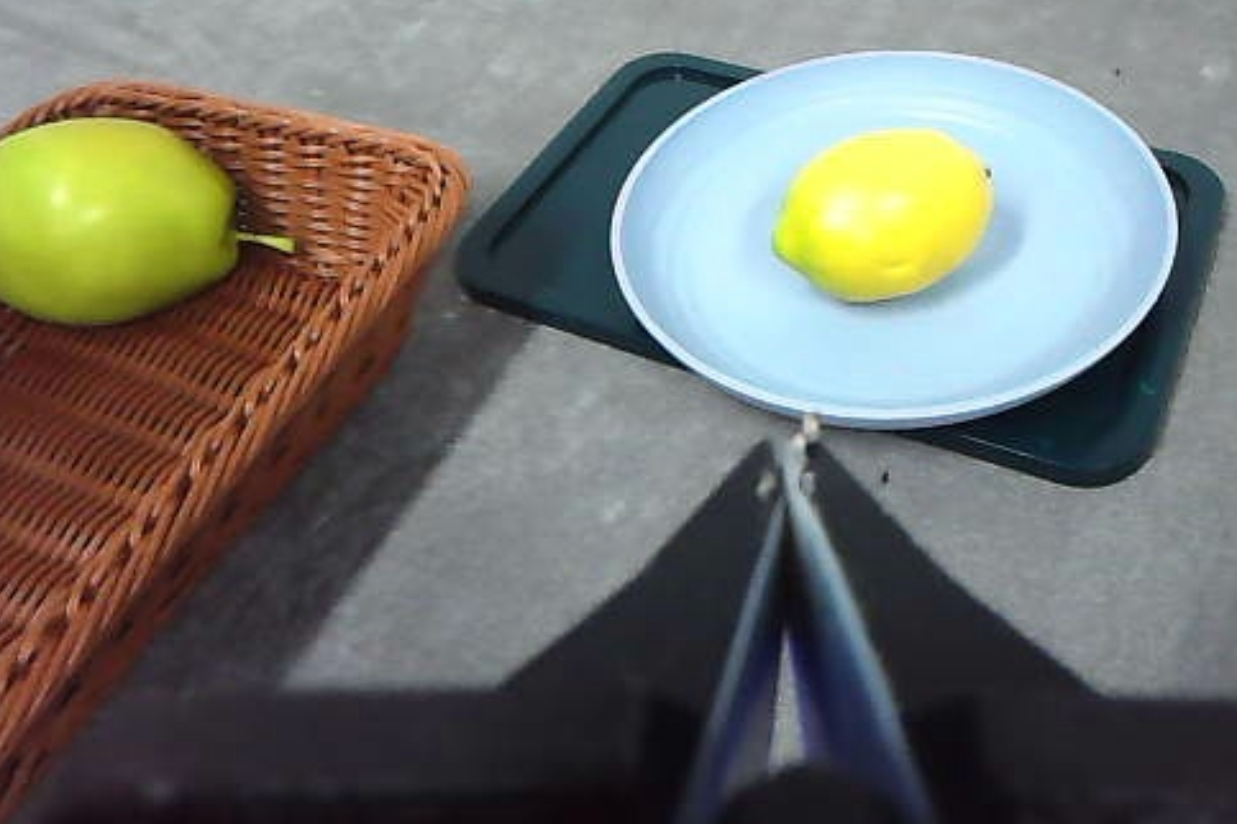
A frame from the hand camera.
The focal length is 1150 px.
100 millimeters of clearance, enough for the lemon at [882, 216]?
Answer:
yes
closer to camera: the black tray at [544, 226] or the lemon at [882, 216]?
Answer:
the lemon
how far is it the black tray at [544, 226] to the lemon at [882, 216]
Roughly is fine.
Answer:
approx. 155 millimeters
